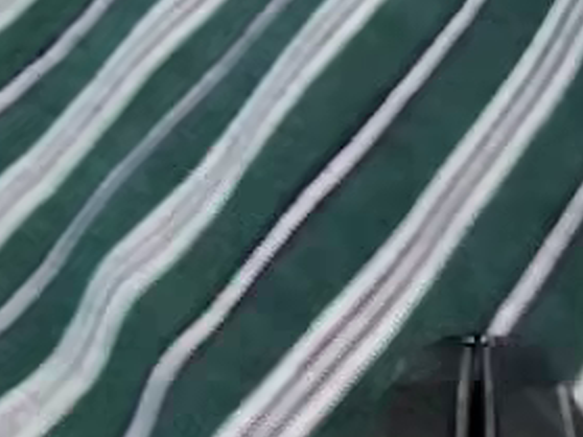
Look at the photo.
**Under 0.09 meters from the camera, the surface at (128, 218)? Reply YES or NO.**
NO

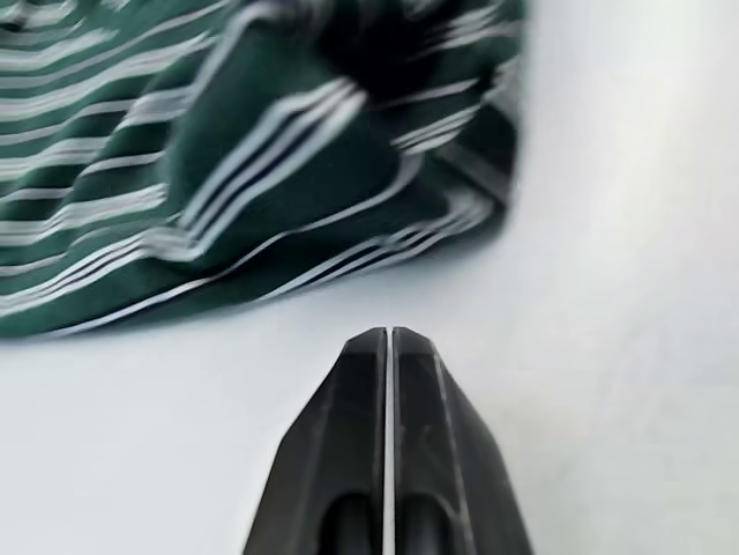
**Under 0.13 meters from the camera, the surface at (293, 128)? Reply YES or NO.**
YES

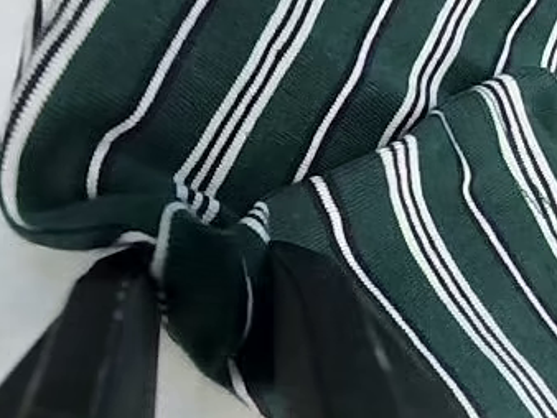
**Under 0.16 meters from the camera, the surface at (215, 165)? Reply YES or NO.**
YES

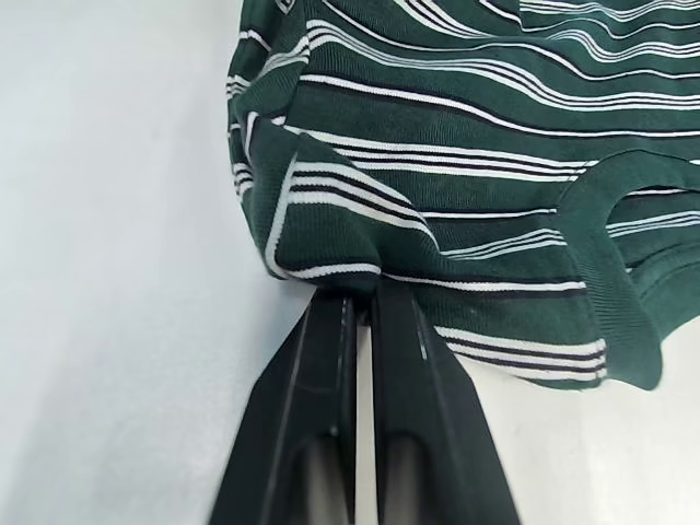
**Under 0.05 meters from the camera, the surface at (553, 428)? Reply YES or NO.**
NO

